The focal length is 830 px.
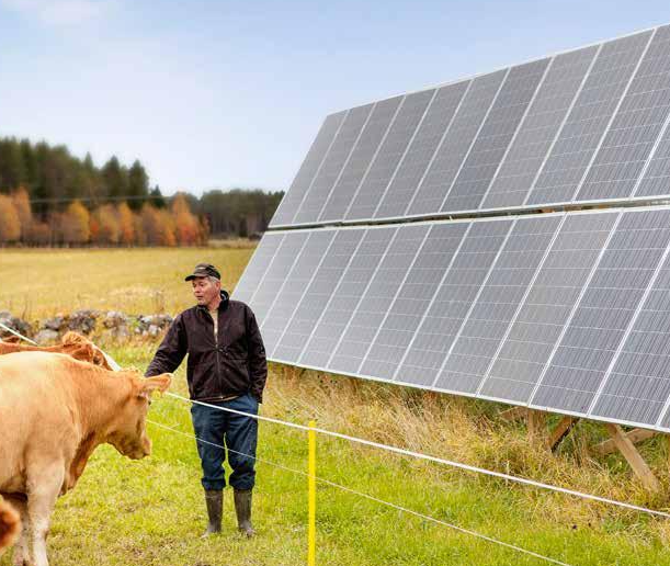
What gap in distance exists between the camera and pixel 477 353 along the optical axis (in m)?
9.94

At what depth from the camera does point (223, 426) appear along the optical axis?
7.97 meters

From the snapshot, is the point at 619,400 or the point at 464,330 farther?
the point at 464,330

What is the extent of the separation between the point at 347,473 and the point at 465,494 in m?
1.50

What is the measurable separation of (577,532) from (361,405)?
4.72m

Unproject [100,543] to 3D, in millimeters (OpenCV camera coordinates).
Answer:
(-2186, 2425, 7769)

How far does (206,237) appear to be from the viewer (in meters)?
46.6

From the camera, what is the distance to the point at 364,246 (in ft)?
44.8

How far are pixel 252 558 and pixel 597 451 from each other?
4.04 metres

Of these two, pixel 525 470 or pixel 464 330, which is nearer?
pixel 525 470

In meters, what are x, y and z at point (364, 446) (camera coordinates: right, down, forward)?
(0.36, 2.00, 10.19)

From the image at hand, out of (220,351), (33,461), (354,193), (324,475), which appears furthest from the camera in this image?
(354,193)

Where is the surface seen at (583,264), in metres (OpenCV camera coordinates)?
(2.85, -0.21, 9.54)

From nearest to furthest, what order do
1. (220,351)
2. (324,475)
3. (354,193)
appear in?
(220,351), (324,475), (354,193)

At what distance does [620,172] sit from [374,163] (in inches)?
231

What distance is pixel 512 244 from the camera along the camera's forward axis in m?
10.7

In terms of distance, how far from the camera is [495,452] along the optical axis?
893cm

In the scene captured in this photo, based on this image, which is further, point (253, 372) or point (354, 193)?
point (354, 193)

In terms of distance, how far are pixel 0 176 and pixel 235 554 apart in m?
57.9

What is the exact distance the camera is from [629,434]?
8.45 m

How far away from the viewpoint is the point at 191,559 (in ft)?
23.9

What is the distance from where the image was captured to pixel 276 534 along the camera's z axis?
784 centimetres

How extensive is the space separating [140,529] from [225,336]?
6.96 feet
